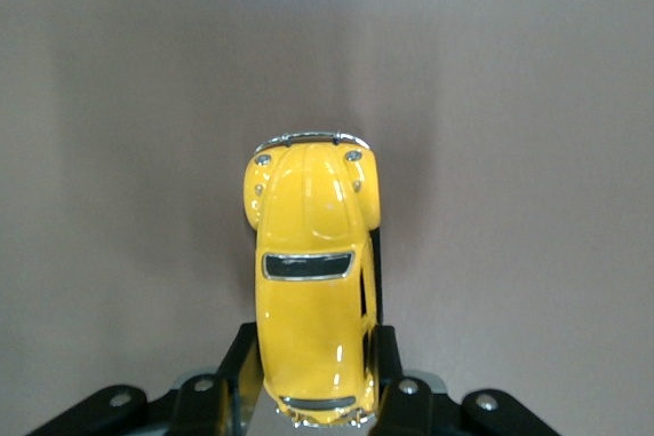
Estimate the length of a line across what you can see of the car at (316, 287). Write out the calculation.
Actual size ≈ 9.5 cm
Opposite edges: (308, 133), (325, 426)
Size in the image = √((325 − 308)² + (426 − 133)²) = 293 px
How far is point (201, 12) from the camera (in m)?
0.155
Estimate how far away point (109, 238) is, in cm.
16.7
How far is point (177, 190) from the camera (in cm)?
16.4
